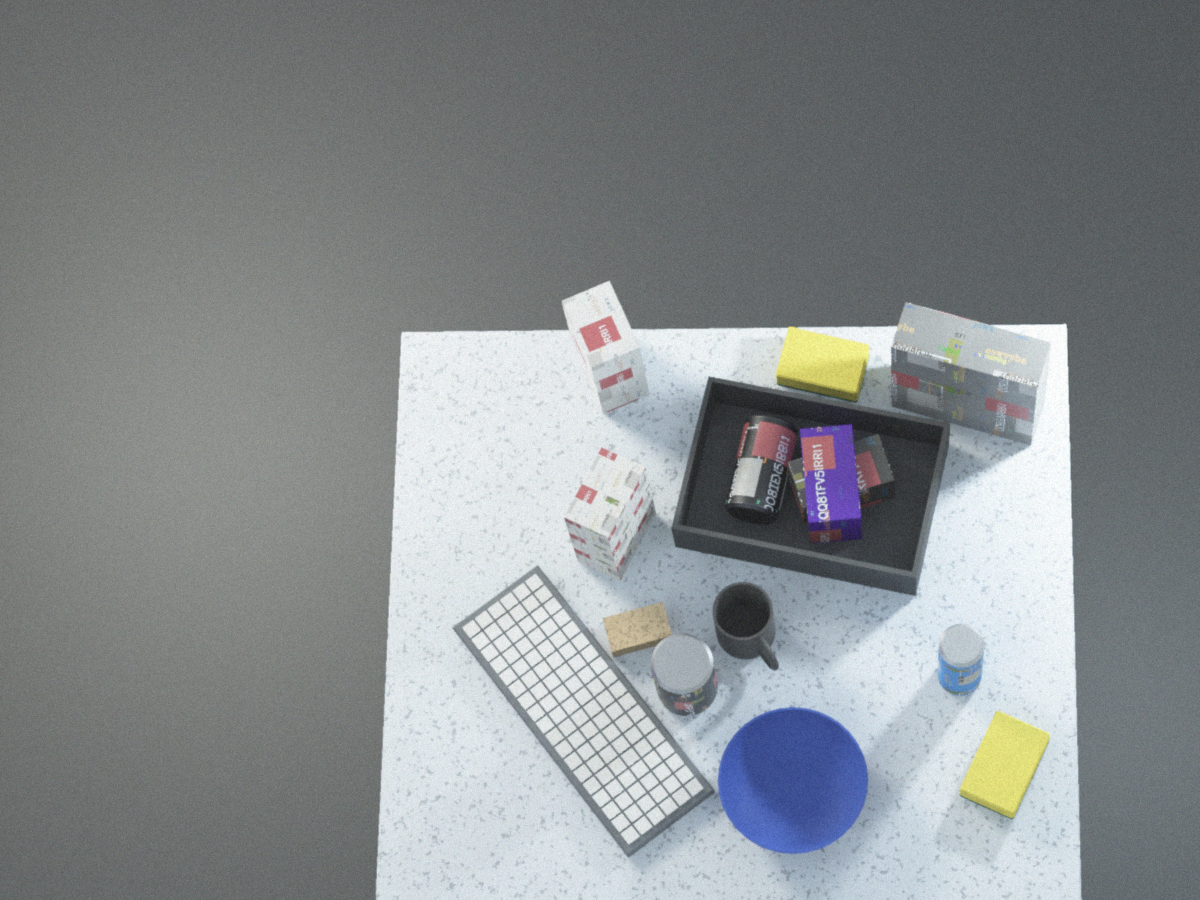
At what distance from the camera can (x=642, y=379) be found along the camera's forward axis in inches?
158.58

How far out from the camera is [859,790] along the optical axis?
12.664 ft

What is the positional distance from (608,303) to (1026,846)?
815 mm

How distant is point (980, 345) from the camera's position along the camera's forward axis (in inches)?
151.68

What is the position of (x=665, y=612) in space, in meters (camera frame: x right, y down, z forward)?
(0.079, 0.196, 3.964)

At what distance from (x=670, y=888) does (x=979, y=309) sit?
1407mm

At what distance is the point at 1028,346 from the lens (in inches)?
151.45

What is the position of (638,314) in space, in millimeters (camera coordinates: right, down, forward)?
(59, -207, 5019)

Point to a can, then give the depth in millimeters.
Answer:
[761,469], 3967 millimeters

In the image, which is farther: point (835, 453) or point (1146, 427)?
point (1146, 427)

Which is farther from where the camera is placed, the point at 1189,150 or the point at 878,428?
the point at 1189,150

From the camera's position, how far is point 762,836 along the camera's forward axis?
386.2 centimetres

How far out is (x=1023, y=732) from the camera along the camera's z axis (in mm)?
3868

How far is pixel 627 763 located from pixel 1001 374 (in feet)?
2.103

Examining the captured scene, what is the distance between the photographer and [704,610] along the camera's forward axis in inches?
156.92

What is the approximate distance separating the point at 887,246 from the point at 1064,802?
1367mm

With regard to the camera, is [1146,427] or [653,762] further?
[1146,427]

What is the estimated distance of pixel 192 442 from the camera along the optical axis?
501.3 cm
